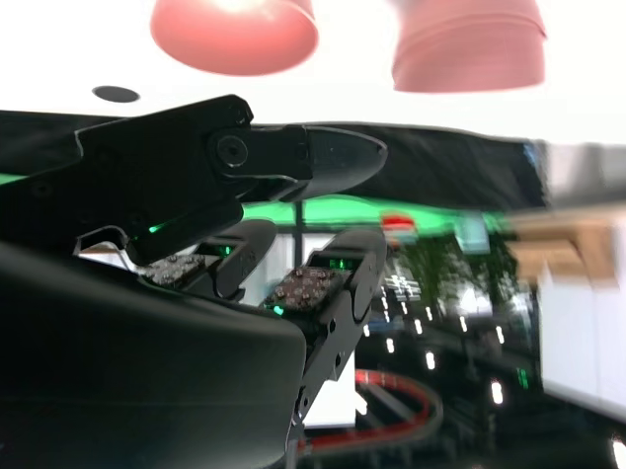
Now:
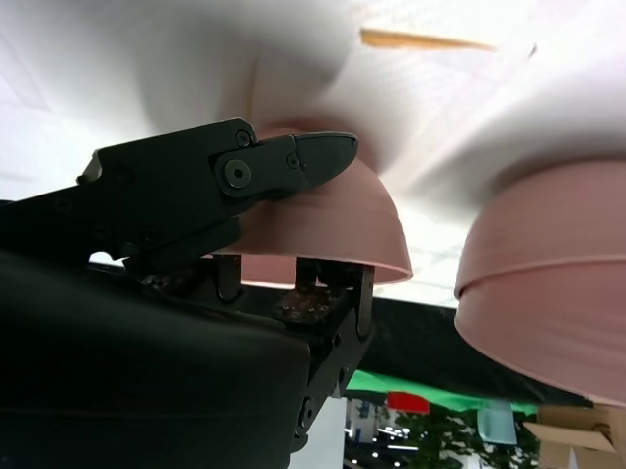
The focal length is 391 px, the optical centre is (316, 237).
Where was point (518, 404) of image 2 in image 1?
[489, 213]
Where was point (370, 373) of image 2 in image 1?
[363, 197]
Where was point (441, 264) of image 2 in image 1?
hidden
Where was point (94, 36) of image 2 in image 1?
out of view
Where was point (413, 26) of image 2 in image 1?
out of view
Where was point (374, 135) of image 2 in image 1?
out of view
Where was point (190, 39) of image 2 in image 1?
out of view
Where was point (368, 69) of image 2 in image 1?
out of view
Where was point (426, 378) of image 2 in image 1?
[410, 198]
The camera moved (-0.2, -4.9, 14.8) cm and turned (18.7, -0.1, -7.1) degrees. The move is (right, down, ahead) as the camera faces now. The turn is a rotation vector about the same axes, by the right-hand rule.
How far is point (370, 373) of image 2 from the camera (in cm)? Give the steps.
Same point in image 1: (363, 197)
Lens distortion: small
Without the rotation = (363, 197) rotated by (-18.7, 0.1, 7.1) degrees = (361, 332)
Shift in y = 332 − 373 = -41 px
Pixels from centre = 332 − 237 = 95 px
Depth = (focal length × move down − pixels from centre × move ahead) / shift = (391 × (-4.9) − 95 × 14.8) / (-41) = (-1915.9 − 1406) / (-41) = -3321.9 / (-41) = 81.0 cm
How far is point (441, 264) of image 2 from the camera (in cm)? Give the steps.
Same point in image 1: hidden, so can't triangulate
Depth ≈ 36.2 cm
